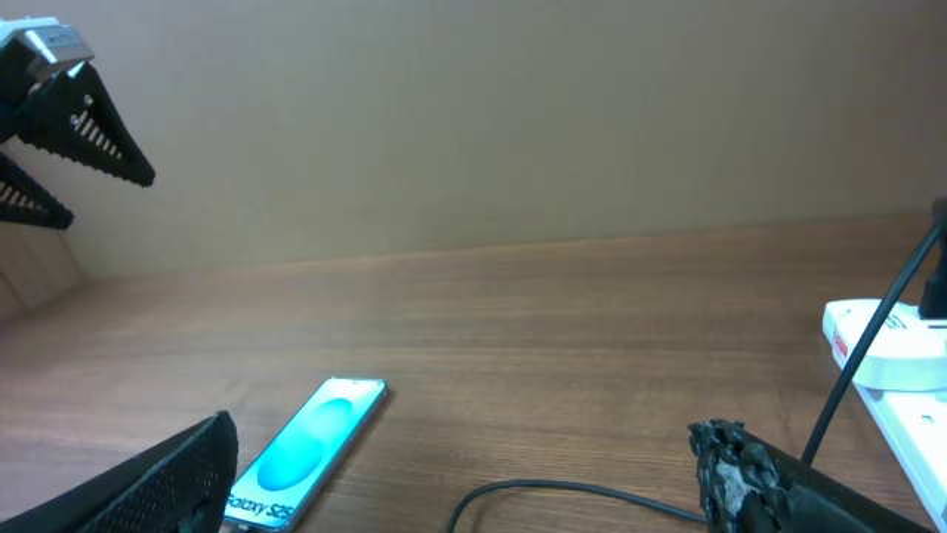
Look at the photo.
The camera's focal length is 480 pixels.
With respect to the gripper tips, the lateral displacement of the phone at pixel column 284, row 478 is 0.132 meters left.
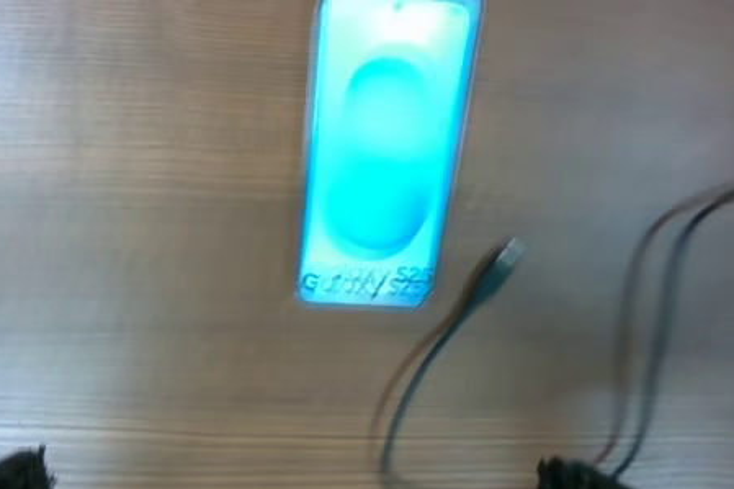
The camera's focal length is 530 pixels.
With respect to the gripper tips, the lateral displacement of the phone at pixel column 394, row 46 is 0.039 meters right.
